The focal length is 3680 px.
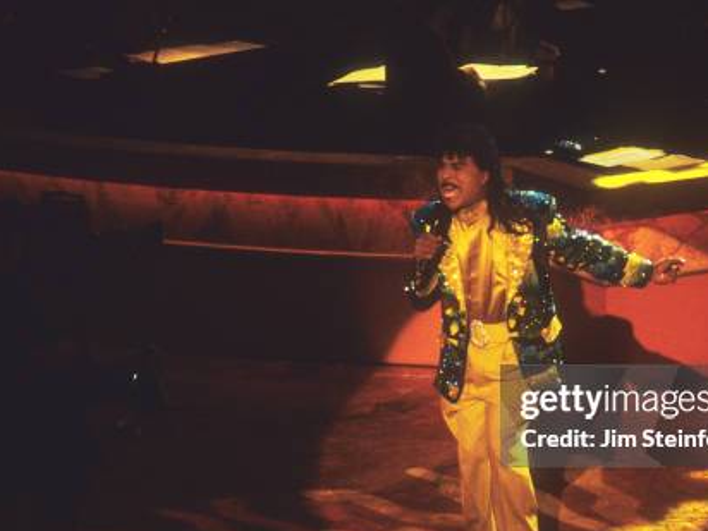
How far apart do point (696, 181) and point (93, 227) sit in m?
4.40

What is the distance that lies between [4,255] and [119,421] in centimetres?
188

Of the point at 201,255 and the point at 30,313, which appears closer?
the point at 30,313

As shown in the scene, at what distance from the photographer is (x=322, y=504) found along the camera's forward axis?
1693cm

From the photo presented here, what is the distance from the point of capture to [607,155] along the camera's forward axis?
67.7 feet

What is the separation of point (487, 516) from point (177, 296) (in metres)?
7.04

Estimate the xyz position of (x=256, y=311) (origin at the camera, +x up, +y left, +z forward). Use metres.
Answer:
(-0.27, 0.56, 21.09)

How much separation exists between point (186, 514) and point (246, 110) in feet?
28.2

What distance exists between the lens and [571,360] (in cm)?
1909

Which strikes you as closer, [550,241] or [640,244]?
[550,241]

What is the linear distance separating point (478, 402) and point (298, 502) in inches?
110

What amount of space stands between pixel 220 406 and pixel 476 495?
535 centimetres

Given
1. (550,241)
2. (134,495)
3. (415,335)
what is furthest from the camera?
(415,335)

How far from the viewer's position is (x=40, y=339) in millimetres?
17114

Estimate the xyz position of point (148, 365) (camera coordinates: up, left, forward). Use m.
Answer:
(-0.52, 1.06, 19.08)

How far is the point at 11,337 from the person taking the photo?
54.5 feet

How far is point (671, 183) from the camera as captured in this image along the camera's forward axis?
18.9m

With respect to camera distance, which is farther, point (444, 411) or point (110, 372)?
point (110, 372)

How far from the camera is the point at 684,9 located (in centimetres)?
3075

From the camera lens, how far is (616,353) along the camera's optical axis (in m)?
18.9

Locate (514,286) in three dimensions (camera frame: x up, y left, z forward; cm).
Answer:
(-8, -63, 1434)

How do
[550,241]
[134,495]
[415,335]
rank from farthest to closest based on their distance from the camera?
[415,335], [134,495], [550,241]

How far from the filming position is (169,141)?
78.0 ft
